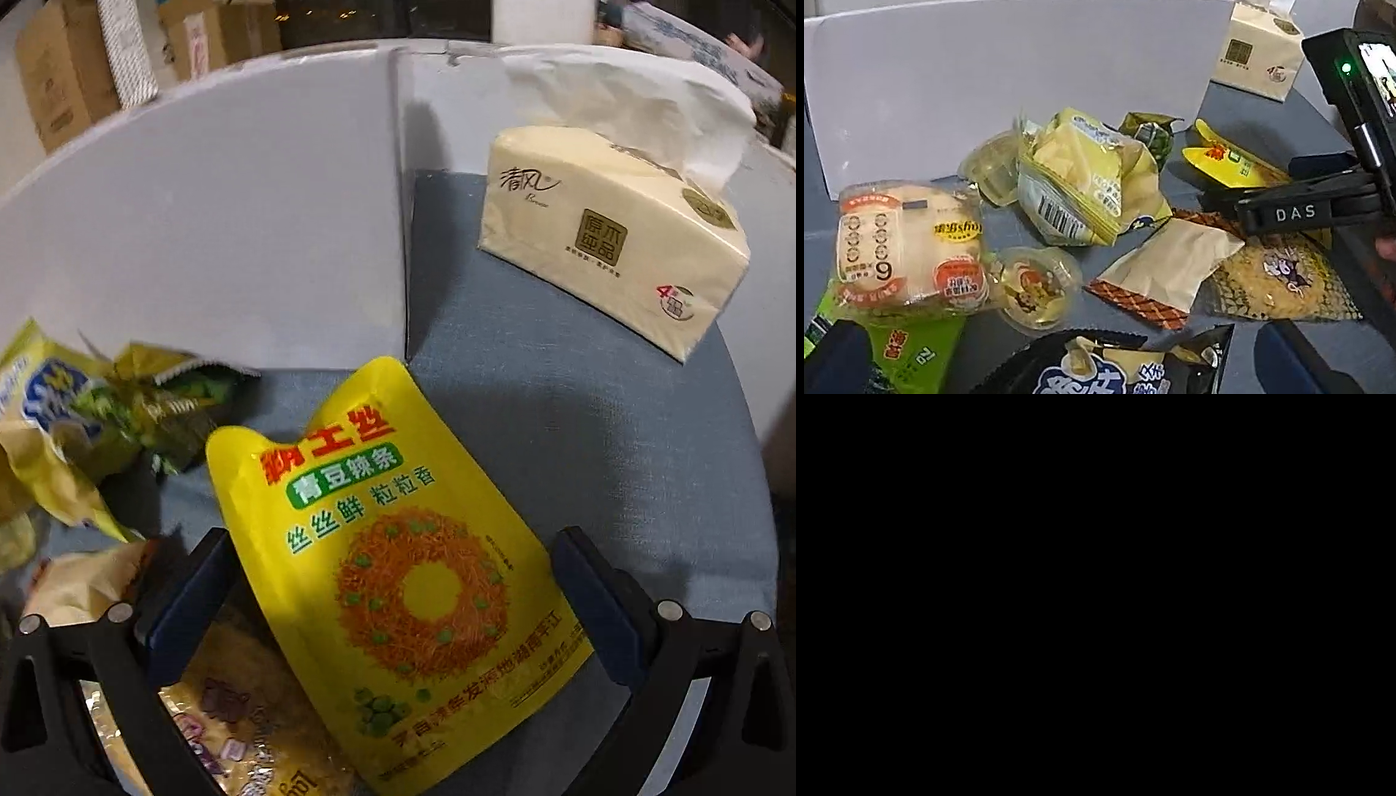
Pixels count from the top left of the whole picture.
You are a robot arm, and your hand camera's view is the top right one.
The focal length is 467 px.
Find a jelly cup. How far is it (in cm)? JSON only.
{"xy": [1033, 287], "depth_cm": 21.2}
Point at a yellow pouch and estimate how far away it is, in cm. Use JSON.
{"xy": [1218, 160], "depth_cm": 30.5}
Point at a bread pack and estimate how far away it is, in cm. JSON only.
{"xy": [908, 255], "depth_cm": 20.4}
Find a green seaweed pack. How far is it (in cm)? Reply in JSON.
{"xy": [882, 390], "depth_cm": 17.3}
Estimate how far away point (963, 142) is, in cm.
27.8
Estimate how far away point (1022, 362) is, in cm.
17.9
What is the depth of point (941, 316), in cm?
20.3
